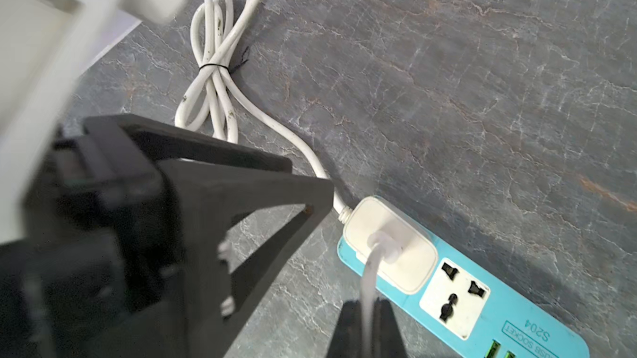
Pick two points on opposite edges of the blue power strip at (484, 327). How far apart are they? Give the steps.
Actual span ≈ 4.4 cm
Opposite edges: (463, 357), (513, 289)
Apparent span = √((513 - 463)² + (357 - 289)²) = 84 px
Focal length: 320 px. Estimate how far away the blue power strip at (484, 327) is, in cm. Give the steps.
Distance from the camera = focal length × actual span / apparent span = 320 × 4.4 / 84 = 16.8 cm
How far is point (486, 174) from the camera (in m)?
0.242
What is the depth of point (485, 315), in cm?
17.6
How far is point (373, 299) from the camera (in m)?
0.093
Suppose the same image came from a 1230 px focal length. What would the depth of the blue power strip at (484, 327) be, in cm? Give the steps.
Distance from the camera = focal length × actual span / apparent span = 1230 × 4.4 / 84 = 64.4 cm
